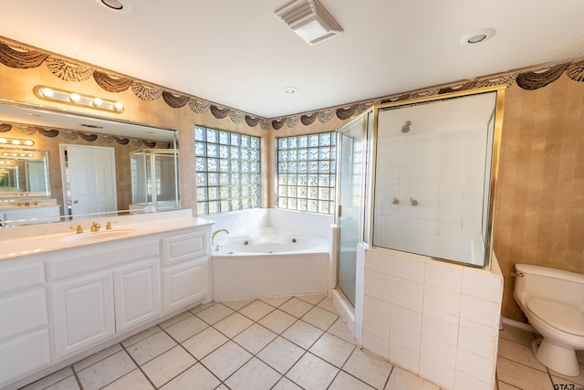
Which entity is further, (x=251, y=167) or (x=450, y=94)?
(x=251, y=167)

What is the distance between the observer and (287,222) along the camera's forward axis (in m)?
3.56

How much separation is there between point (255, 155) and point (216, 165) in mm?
734

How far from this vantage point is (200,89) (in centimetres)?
247

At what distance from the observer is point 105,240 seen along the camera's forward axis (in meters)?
1.69

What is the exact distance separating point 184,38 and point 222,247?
226 centimetres

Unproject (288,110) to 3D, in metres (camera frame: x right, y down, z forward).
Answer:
(-0.05, -1.21, 3.25)

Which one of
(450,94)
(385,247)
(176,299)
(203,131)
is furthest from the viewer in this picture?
(203,131)

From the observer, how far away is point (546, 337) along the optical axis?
5.39ft

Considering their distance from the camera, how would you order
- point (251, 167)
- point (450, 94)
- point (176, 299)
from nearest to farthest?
point (450, 94), point (176, 299), point (251, 167)

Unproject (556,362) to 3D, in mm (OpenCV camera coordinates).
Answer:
(1910, 1208, 1626)

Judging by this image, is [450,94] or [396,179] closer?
[450,94]

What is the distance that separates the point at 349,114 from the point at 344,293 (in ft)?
7.11

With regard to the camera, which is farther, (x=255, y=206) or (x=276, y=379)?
(x=255, y=206)

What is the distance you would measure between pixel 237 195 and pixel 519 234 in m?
3.25

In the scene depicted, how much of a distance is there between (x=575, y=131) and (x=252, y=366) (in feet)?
10.2

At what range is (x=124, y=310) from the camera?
1.81m

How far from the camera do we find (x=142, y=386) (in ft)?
4.83

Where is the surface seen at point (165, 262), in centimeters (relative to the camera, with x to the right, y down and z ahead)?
(-115, 62, 205)

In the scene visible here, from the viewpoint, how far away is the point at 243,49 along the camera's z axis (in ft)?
5.60

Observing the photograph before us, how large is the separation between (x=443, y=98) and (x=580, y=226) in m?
1.64

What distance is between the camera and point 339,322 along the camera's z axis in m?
2.14

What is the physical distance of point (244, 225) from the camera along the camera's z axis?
3.44 metres
